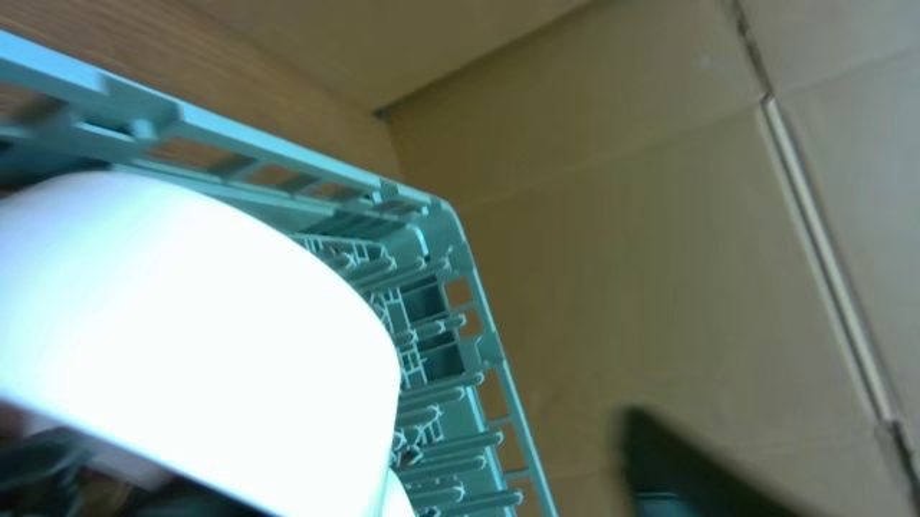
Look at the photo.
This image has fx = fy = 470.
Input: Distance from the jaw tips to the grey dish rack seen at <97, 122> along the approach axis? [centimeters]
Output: Around 10.6 centimeters forward.
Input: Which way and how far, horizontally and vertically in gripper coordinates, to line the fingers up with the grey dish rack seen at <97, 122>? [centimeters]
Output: Move 13.6 centimeters left and 4.5 centimeters up.
